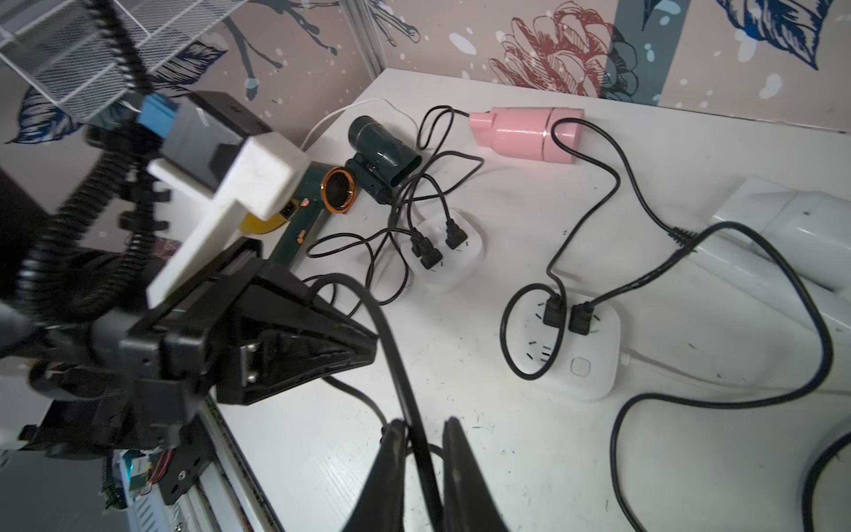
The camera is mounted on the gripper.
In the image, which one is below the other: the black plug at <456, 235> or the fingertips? The fingertips.
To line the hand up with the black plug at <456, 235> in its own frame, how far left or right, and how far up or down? Right: 4.0 cm, down: 5.5 cm.
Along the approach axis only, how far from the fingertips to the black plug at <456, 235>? Roughly 29.7 cm.
